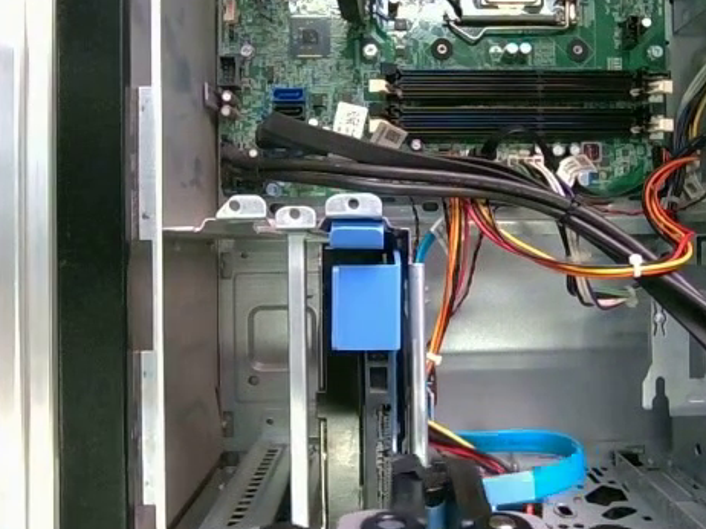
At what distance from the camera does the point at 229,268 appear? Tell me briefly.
About 34.3cm from the camera.

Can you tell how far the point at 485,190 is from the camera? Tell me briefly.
It's about 26.1cm away.

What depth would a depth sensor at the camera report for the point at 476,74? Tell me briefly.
Somewhere near 31.5cm.

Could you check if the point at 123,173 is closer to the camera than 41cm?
yes

